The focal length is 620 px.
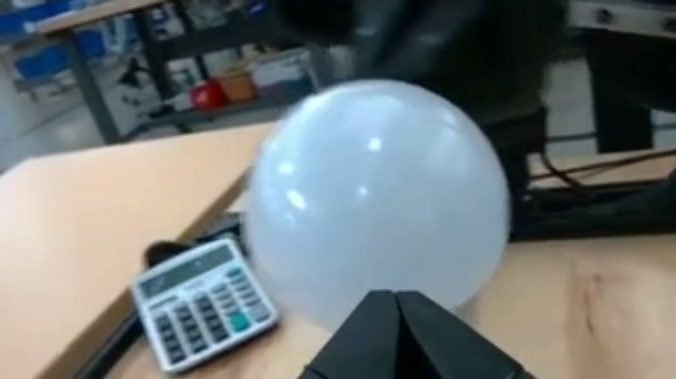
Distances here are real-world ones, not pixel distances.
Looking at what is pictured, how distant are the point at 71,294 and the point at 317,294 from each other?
2.412 feet

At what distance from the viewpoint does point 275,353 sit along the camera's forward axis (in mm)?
561

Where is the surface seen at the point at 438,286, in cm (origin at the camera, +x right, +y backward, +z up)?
(2.1, -12.8, -2.0)

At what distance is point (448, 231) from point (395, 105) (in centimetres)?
3.0

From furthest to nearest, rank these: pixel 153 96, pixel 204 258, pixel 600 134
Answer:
pixel 153 96 > pixel 600 134 > pixel 204 258

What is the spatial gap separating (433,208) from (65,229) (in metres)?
0.989

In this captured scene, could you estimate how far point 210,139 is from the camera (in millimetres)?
1241

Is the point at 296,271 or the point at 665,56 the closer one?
the point at 296,271

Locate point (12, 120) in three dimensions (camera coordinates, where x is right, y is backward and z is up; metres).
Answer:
(-2.913, -5.507, 0.611)

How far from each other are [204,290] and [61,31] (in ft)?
8.930

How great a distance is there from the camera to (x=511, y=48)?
0.205m

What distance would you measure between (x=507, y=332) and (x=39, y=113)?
229.66 inches

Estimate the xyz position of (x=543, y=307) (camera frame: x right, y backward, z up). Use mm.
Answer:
(175, -522, -101)

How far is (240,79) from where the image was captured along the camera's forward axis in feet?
10.185

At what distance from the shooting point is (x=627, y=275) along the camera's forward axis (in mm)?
530

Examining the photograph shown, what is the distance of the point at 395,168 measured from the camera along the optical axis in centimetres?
12.7

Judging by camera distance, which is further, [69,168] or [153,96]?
[153,96]

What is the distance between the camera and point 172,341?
0.591 meters

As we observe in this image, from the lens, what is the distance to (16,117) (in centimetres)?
552.2

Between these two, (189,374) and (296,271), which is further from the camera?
(189,374)

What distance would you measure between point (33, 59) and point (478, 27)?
19.843 ft

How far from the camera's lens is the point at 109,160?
4.319ft

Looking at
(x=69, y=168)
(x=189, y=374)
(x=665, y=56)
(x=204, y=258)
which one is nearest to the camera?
(x=665, y=56)
